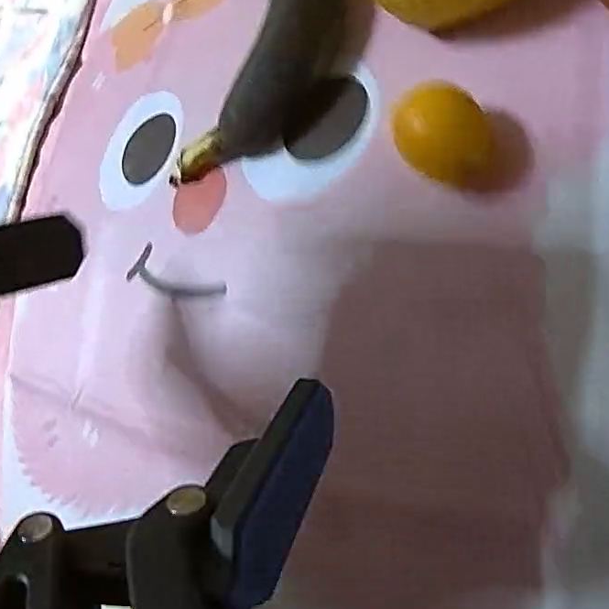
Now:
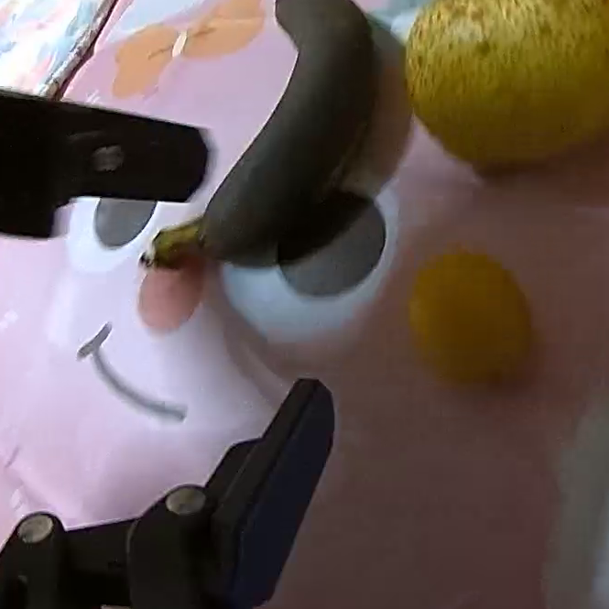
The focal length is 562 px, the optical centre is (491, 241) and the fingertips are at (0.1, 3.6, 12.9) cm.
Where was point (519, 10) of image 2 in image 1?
out of view
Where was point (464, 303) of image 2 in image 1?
[435, 123]
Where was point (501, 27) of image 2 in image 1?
out of view
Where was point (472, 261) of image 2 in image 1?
[437, 92]
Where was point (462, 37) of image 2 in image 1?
out of view
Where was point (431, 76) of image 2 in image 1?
out of view
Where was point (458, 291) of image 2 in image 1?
[428, 115]
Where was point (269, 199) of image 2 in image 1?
[267, 101]
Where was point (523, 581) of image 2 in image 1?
[525, 347]
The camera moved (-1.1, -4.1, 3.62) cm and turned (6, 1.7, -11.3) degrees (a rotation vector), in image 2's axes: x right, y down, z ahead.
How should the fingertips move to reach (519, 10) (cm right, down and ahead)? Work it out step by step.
Match in image 1: out of view, so can't triangulate
Depth ≈ 14.2 cm
Right of the camera ≈ 0.8 cm
Down from the camera ≈ -6.2 cm
Offset = (right, down, depth) − fingertips = (0.8, -6.2, 14.2) − (0.1, 3.6, 12.9) = (0.7, -9.8, 1.3) cm
Would closing now pinch that exact spot? no
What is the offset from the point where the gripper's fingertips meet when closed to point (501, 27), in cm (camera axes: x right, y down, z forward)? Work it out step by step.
Match in image 1: out of view, so can't triangulate
Depth ≈ 14.2 cm
Right of the camera ≈ 0.3 cm
Down from the camera ≈ -5.7 cm
Offset = (right, down, depth) − fingertips = (0.3, -5.7, 14.2) − (0.1, 3.6, 12.9) = (0.2, -9.3, 1.3) cm
Would closing now pinch that exact spot? no
